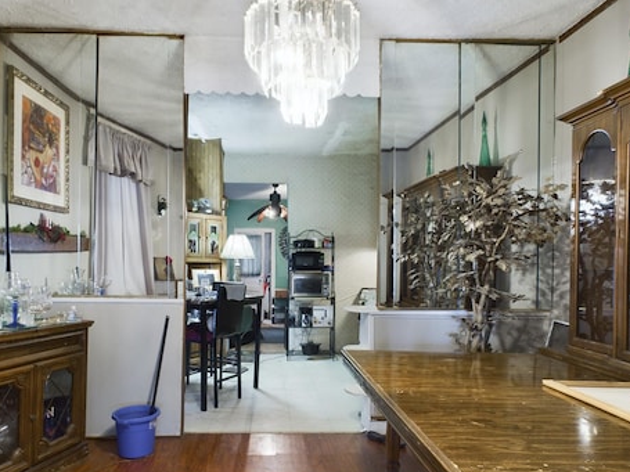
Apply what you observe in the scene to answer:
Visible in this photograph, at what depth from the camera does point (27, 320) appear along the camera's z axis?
2286mm

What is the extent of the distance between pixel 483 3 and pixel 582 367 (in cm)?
209

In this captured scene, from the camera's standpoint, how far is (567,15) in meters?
2.96

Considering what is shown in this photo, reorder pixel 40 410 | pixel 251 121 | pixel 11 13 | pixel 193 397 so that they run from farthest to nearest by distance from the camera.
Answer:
1. pixel 251 121
2. pixel 193 397
3. pixel 11 13
4. pixel 40 410

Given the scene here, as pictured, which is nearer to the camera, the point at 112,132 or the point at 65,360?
the point at 65,360

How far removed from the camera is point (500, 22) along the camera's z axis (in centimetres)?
306

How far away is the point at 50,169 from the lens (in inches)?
120

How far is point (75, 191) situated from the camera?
10.1 feet

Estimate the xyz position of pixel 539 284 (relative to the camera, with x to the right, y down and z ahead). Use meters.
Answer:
(1.52, 0.34, 3.21)

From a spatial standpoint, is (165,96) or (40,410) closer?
(40,410)

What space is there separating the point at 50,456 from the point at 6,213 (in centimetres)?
154

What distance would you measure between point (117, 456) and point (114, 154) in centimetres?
208

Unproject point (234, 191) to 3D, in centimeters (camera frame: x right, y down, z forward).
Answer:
(-140, -75, 769)

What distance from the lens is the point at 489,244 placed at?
2.73 m

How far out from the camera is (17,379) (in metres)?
2.11

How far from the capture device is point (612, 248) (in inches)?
83.0

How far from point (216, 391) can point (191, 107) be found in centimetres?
286

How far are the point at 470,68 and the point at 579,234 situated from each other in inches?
63.3

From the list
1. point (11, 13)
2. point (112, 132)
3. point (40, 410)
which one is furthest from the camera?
point (112, 132)

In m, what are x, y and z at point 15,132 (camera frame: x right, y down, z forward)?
(-2.00, -0.69, 2.87)

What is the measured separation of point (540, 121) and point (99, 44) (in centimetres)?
305

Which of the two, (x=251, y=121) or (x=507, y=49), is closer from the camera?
(x=507, y=49)

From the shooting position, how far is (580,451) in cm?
101
